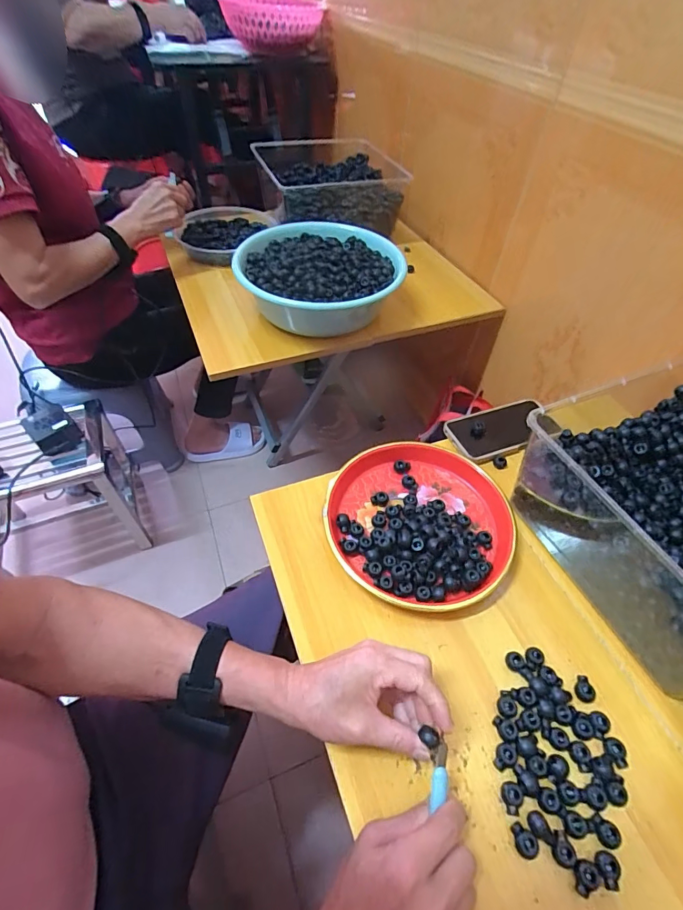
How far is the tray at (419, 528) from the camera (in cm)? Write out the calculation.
Edge pixels: (324, 527), (516, 527)
Actual size ≈ 23.5 cm
Apparent size = 516 − 324 = 192 px
Focal length ≈ 420 px
Distance = focal length × actual size / apparent size = 420 × 23.5 / 192 = 51.4 cm
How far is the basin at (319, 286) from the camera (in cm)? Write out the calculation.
Edge pixels: (232, 272), (408, 272)
Actual size ≈ 32.0 cm
Apparent size = 408 − 232 = 176 px
Distance = focal length × actual size / apparent size = 420 × 32.0 / 176 = 76.4 cm
